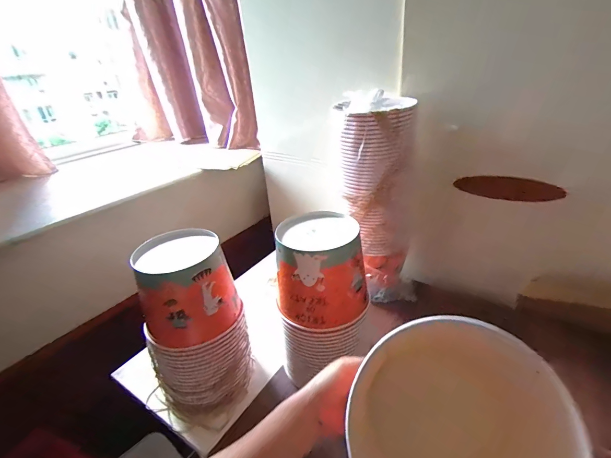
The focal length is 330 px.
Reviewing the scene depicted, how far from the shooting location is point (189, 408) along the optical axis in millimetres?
557

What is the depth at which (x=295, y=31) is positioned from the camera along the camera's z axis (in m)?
1.079

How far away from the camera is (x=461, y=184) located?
0.728 metres

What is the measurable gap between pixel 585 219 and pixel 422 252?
1.153 ft

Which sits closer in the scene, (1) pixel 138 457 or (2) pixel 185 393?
(2) pixel 185 393

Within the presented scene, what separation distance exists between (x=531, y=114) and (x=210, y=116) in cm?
109.0

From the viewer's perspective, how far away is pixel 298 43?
43.09 inches

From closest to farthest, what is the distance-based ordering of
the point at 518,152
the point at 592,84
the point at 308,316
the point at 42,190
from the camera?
the point at 308,316, the point at 592,84, the point at 518,152, the point at 42,190

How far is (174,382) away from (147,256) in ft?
0.697

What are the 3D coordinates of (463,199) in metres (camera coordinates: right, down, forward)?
(0.398, -0.074, 0.827)

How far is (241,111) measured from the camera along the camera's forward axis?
1.231m

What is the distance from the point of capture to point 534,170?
31.89 inches

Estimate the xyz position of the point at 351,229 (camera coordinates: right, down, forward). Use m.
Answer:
(0.072, 0.001, 0.514)

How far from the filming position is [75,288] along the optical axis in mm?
950

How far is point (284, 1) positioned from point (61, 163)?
3.115ft

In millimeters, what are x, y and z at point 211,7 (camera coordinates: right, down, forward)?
(-344, -813, 1204)

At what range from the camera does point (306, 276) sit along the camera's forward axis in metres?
0.476

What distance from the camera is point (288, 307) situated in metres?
0.521

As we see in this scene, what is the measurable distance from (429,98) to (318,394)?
0.718 metres

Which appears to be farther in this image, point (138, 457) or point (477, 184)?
point (138, 457)

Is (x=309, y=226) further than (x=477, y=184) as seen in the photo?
No

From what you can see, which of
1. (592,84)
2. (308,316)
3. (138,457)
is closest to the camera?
(308,316)

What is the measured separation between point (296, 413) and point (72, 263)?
81.8 cm
